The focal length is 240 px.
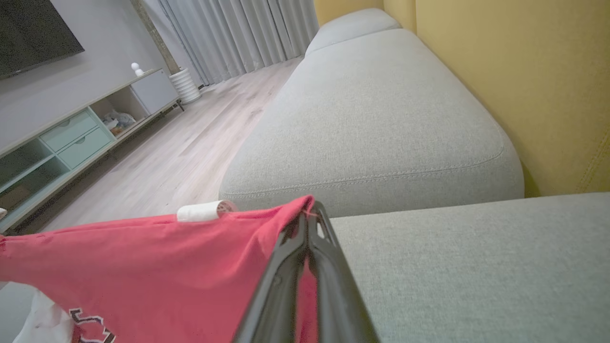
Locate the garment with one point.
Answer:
(167, 267)

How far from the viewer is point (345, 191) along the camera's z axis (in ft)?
1.269

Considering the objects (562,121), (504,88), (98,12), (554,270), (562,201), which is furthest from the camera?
(98,12)

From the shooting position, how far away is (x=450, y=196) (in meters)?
0.345

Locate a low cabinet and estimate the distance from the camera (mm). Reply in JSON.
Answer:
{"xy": [72, 138], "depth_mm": 1641}

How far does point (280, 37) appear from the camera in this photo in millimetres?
3003

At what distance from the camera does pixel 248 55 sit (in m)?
3.187

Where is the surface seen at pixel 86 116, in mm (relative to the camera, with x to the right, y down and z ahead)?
(-1685, -571, 1735)

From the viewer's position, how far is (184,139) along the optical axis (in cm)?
190.5

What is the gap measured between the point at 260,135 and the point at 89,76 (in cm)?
258.8

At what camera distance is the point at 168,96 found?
97.16 inches

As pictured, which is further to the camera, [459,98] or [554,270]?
[459,98]

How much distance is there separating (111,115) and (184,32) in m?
1.748

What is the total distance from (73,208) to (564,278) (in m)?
2.264

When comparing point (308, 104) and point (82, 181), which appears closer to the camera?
point (308, 104)

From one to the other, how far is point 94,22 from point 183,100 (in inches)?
40.99

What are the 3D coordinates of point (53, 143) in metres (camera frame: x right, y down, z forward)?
(-1.731, -0.321, 1.532)

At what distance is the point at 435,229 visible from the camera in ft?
0.778

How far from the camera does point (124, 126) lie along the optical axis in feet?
7.145
